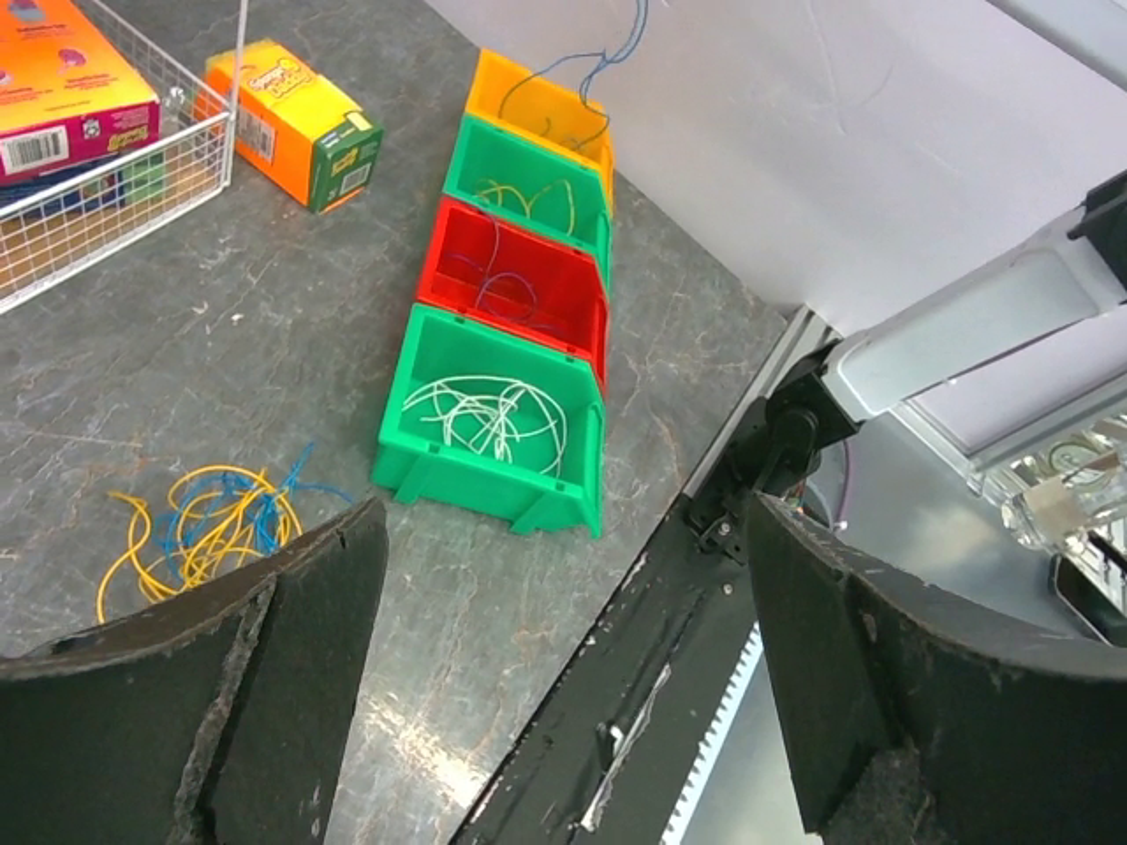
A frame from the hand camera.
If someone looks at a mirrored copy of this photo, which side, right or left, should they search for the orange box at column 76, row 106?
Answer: right
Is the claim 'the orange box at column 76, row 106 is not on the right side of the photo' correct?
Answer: yes
